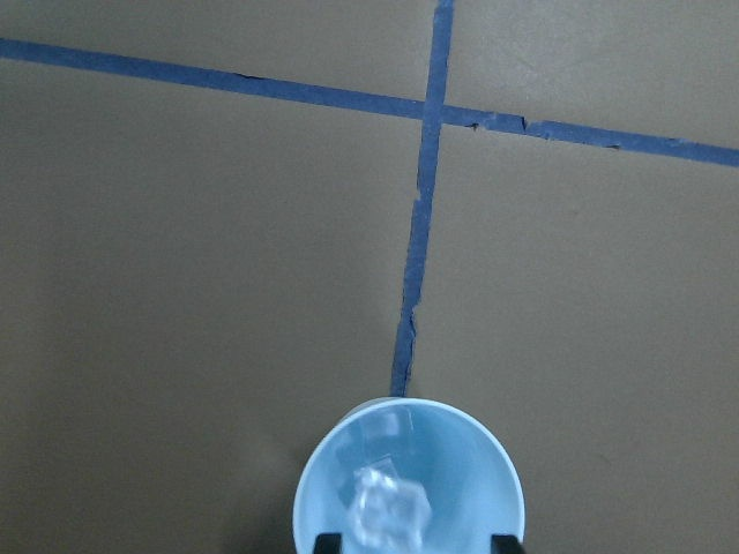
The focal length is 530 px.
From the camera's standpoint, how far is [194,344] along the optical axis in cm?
26.0

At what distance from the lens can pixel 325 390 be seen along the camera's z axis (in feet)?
0.860

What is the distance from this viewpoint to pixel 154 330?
260mm

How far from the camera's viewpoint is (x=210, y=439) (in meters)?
0.257

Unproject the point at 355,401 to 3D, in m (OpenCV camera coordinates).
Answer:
(-0.008, 0.062, 0.263)

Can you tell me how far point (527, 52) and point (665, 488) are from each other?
0.236m

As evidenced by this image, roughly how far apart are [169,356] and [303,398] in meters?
0.068

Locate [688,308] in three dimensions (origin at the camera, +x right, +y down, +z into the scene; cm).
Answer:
(16.5, 1.7, 27.7)

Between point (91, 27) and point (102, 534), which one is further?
point (91, 27)

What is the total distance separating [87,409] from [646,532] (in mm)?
280

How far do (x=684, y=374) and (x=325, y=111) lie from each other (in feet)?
0.752

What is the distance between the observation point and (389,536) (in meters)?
0.244

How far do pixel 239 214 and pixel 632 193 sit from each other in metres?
0.204

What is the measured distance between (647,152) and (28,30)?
1.071ft

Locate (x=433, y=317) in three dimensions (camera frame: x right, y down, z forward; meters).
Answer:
(0.032, 0.022, 0.269)

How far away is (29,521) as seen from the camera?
248mm

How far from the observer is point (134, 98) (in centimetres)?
26.9

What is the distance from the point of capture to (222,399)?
0.849 feet

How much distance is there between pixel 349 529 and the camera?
241mm
